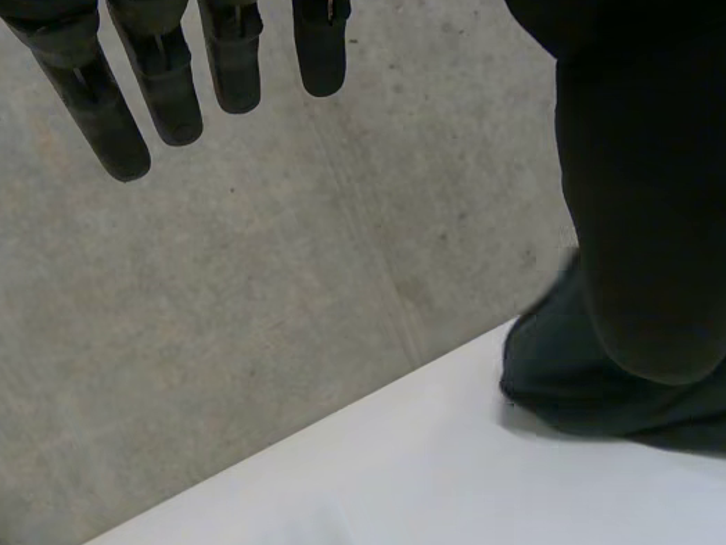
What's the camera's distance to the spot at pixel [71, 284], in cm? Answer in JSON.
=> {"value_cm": 61.0}
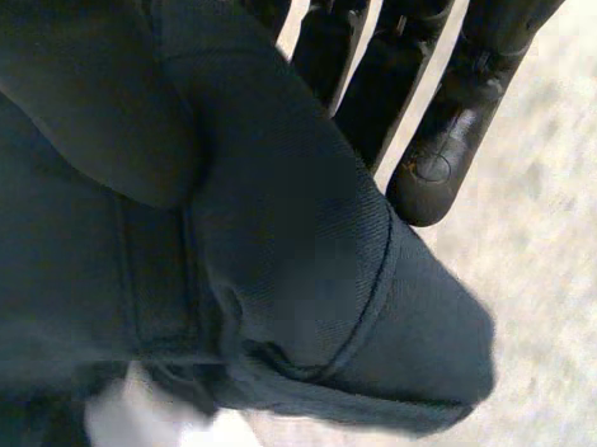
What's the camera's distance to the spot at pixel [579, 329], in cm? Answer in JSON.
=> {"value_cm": 48.4}
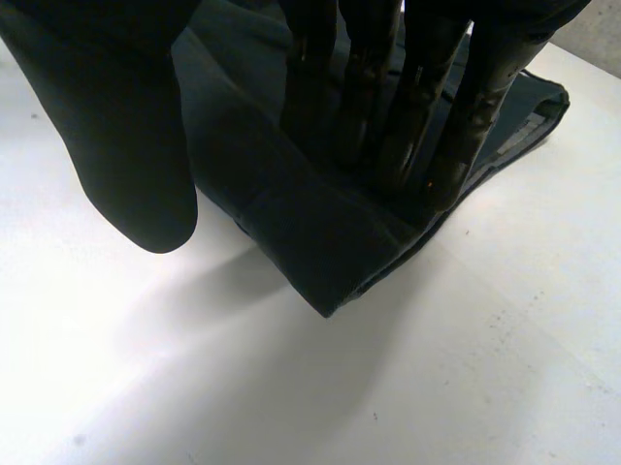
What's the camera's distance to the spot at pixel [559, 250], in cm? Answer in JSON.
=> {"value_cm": 23.5}
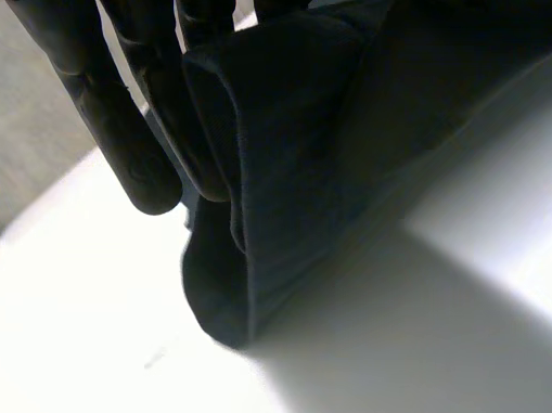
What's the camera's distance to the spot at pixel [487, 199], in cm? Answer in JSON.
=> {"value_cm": 18.7}
